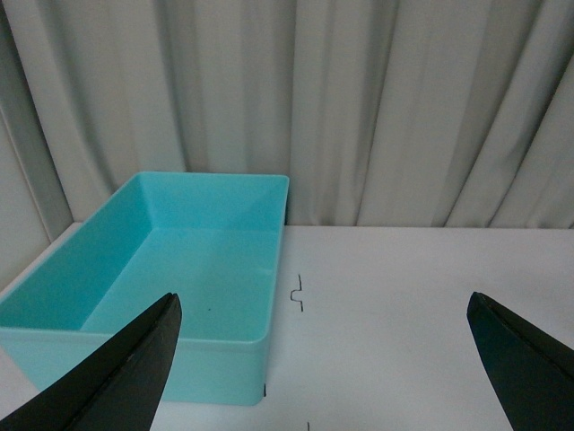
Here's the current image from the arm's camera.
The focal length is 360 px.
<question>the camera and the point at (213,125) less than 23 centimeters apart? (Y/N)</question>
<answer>N</answer>
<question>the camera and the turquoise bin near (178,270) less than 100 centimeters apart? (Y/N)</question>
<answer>Y</answer>
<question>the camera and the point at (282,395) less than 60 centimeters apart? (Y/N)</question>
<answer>Y</answer>
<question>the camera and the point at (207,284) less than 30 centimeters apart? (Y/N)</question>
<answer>N</answer>
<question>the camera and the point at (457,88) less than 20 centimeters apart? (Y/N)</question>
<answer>N</answer>
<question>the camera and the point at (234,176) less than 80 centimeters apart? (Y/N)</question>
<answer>Y</answer>
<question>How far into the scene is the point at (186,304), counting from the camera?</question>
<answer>Its depth is about 45.5 centimeters.</answer>
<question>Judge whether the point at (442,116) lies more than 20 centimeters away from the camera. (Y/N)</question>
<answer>Y</answer>
